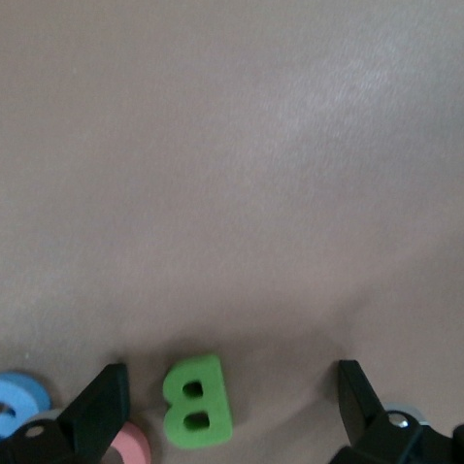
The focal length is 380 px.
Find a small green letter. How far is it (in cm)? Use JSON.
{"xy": [199, 420], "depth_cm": 14.3}
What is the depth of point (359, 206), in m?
0.147
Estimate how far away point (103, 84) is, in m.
0.146
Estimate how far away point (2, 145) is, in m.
0.146
